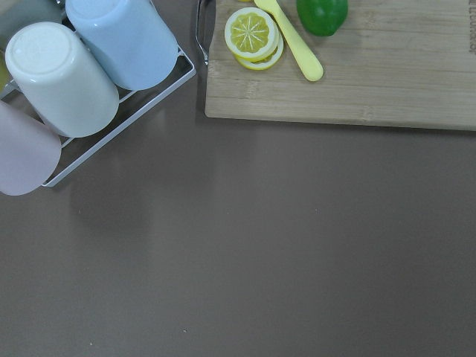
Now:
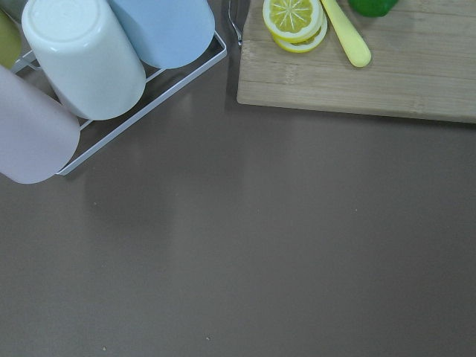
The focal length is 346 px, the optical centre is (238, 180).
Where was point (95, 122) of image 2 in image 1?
[77, 139]
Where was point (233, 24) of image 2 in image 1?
[200, 46]
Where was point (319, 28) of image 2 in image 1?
[276, 47]
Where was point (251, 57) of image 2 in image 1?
[216, 75]
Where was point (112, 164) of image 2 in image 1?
[94, 176]
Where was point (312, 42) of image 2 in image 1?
[270, 60]
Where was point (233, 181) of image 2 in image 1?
[204, 187]
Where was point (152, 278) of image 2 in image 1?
[133, 278]
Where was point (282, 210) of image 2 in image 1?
[249, 212]
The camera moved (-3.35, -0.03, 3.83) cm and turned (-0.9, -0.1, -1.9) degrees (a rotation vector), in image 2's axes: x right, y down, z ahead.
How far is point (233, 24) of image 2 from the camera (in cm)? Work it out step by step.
Same point in image 1: (200, 46)
Lens distortion: small
Corrected for the turn = (200, 46) rotated by (0.9, 0.1, 1.9) degrees = (205, 39)
Parallax in x = 205 - 233 = -28 px
Pixels from centre = 205 - 238 = -33 px
Depth = (focal length * move right - pixels from centre * move ahead) / parallax = (346 * (-3.35) - (-33) * 3.83) / (-28) = (-1159.1 - (-126.39)) / (-28) = -1032.71 / (-28) = 36.9 cm
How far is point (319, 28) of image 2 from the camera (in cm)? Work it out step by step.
Same point in image 1: (276, 47)
Lens distortion: small
Corrected for the turn = (276, 47) rotated by (0.9, 0.1, 1.9) degrees = (281, 42)
Parallax in x = 281 - 319 = -38 px
Pixels from centre = 281 - 238 = 43 px
Depth = (focal length * move right - pixels from centre * move ahead) / parallax = (346 * (-3.35) - 43 * 3.83) / (-38) = (-1159.1 - 164.69) / (-38) = -1323.79 / (-38) = 34.8 cm
